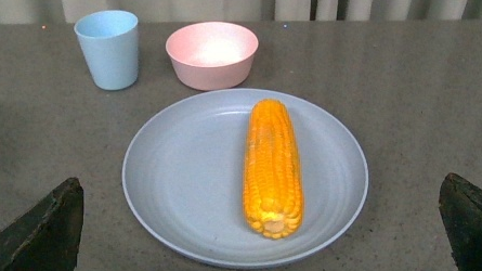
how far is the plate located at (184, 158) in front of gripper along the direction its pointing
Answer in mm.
265 millimetres
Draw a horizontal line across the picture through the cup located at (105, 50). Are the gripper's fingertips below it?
Yes
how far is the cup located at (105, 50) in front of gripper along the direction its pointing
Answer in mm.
385 millimetres
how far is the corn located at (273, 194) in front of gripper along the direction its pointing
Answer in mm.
177 millimetres
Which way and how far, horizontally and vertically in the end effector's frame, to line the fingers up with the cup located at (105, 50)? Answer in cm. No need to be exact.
15 centimetres to the left, then 14 centimetres down
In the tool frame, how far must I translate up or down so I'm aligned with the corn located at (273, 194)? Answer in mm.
171 millimetres down
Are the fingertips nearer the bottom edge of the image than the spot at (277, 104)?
Yes
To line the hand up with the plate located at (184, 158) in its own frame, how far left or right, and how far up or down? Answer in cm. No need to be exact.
5 centimetres to the left, then 21 centimetres down
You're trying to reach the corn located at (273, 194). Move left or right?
Right
